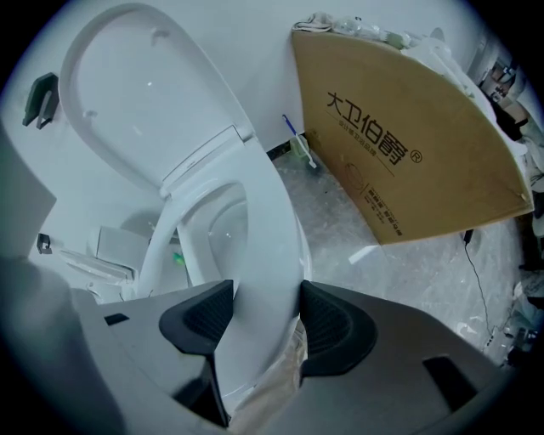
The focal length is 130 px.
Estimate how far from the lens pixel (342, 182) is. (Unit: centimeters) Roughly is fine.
62 cm.
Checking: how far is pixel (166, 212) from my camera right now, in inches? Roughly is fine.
14 in.
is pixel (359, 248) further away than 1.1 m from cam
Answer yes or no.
No.
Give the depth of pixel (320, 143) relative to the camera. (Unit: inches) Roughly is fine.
24 in.
